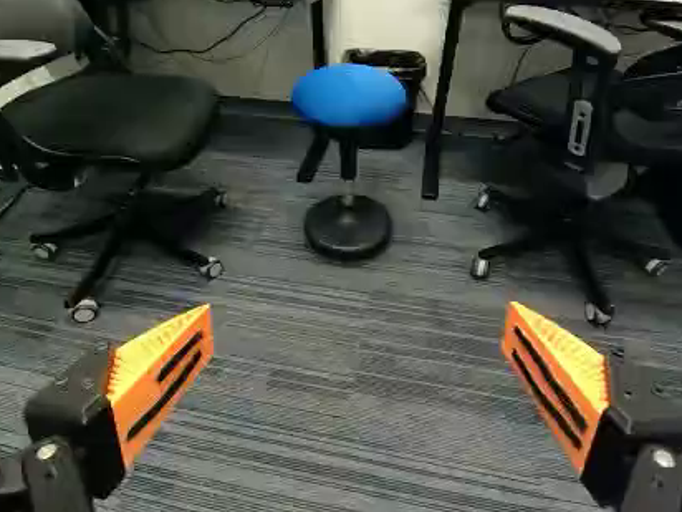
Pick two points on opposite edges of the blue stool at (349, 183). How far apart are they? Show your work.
Real span ~ 61.6 cm
Opposite edges: (349, 63), (349, 259)
Apparent span = 259 - 63 = 196 px
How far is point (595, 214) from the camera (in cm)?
158.1
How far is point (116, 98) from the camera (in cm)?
109.3
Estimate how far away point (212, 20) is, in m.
1.941
